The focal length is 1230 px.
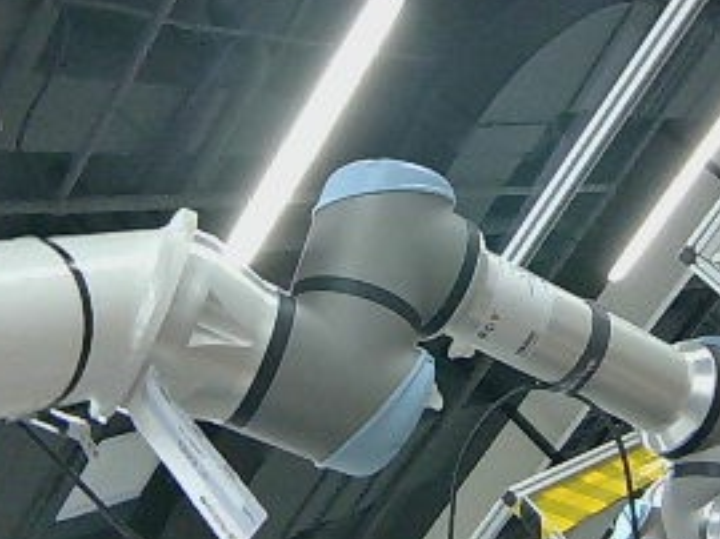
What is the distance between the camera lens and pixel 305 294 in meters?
1.01

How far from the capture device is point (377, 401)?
38.32 inches

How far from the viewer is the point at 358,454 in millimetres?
986

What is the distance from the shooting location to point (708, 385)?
1124 millimetres

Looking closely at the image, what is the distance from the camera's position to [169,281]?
3.009 feet

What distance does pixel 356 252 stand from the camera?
3.345ft

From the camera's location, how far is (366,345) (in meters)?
0.98

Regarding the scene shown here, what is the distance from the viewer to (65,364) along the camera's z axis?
2.848ft
